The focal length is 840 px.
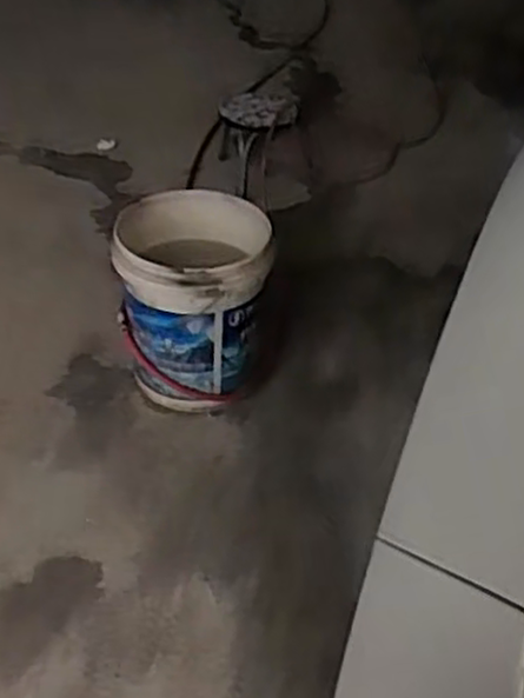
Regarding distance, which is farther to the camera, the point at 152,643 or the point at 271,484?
the point at 271,484

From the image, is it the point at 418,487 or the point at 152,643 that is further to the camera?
the point at 152,643

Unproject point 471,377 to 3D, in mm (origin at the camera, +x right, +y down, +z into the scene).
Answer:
(137, 19, 549)

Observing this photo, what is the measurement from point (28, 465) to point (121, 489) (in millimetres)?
182

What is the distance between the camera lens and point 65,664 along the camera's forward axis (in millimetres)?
1297

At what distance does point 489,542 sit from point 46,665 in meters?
1.00

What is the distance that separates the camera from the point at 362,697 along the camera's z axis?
0.51 metres

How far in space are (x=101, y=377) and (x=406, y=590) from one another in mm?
1400

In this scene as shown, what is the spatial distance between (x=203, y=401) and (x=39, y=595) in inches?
20.61

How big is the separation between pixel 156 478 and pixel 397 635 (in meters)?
1.21

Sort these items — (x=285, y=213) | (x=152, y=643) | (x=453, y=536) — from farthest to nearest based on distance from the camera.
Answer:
(x=285, y=213)
(x=152, y=643)
(x=453, y=536)

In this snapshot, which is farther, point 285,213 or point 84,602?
point 285,213

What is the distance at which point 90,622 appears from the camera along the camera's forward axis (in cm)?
136.0

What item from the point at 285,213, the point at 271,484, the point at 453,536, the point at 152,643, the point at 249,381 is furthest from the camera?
the point at 285,213

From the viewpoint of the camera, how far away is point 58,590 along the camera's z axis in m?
1.41

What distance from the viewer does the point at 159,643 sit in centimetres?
134.2

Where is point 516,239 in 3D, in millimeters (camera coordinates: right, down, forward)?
(186, -80, 619)

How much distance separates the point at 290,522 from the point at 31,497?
1.580 ft

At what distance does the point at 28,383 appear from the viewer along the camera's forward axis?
177.2 centimetres

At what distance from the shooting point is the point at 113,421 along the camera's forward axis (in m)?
1.74

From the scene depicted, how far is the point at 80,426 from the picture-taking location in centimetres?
172.0

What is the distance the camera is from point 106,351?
187.7cm

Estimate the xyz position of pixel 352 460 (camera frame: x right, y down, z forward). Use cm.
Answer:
(18.3, 22.6, 168.5)
